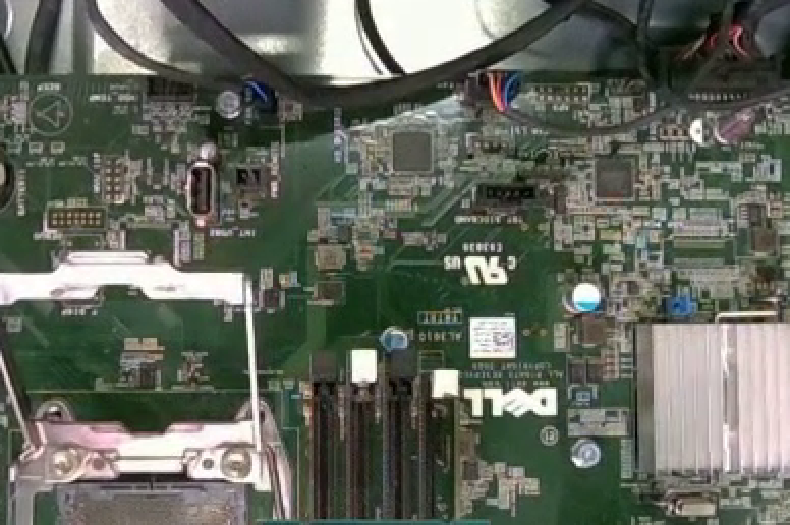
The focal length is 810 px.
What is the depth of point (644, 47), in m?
0.23
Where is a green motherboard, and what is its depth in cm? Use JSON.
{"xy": [459, 237], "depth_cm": 23.0}
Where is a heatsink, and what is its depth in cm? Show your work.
Location: (721, 385)
Endpoints: (721, 324), (725, 473)
Size in the image = √((725 − 721)² + (473 − 324)²) = 149 px
Actual size ≈ 4.1 cm
Distance = focal length × actual size / size in the image = 810 × 4.1 / 149 = 22.3 cm
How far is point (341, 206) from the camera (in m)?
0.23
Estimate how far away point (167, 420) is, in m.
0.23
